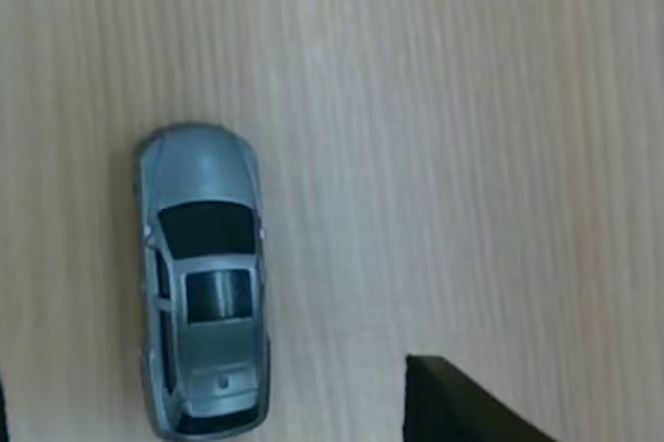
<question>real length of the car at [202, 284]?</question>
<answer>67 millimetres</answer>
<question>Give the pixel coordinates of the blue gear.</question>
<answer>not in the image</answer>
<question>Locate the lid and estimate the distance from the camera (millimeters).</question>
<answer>no lid in this image</answer>
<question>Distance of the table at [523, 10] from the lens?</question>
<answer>199 millimetres</answer>
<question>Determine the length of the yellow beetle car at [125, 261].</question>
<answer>yellow beetle car not found</answer>
